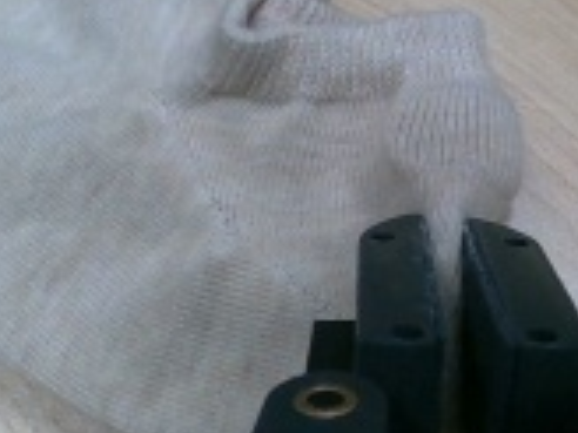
Prompt: Please determine how far apart the sock located at (40, 135) and pixel (146, 237) are.
Response: 1.0 in

Prompt: Measure how much further back pixel (139, 15) is relative to pixel (530, 350).
Response: 2.5 in

Prompt: Please tell me the depth of the sock located at (40, 135) as seen from the camera.
Response: 4.7 in

Prompt: Can you tell me whether pixel (12, 304) or pixel (262, 26) is closer to the camera?
Response: pixel (12, 304)

